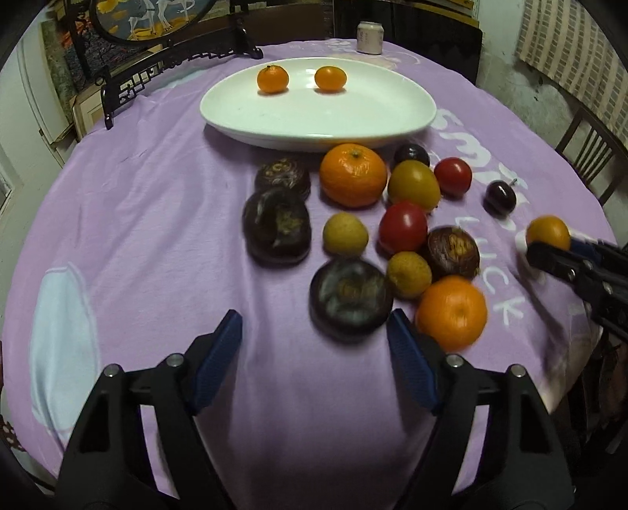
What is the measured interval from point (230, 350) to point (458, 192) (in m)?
0.183

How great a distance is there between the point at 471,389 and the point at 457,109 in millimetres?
358

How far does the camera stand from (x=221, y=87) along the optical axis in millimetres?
231

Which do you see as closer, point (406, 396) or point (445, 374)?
point (445, 374)

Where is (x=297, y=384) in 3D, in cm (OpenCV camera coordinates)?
(-0.8, 6.4, 10.1)

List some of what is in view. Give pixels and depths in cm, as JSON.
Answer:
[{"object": "white oval plate", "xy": [373, 114], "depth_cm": 22.5}, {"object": "large orange", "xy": [451, 312], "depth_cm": 9.4}, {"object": "red tomato", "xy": [403, 226], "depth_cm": 12.5}, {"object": "dark wrinkled fruit", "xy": [350, 297], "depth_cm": 10.7}, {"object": "yellow-green fruit", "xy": [413, 184], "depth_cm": 13.7}]

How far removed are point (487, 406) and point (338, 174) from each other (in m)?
0.163

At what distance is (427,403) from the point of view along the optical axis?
0.202 feet

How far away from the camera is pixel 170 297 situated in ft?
0.405

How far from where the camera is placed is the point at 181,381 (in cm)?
6.2

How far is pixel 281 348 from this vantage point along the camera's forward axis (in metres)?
0.111

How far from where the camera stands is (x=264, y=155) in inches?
7.58

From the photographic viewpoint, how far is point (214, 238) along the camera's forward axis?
0.480 feet

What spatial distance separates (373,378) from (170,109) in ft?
1.371

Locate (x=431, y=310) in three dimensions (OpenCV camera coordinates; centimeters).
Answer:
(5.5, 2.9, 10.0)

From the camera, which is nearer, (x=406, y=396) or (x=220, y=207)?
(x=406, y=396)

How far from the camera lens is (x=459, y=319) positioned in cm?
9.2
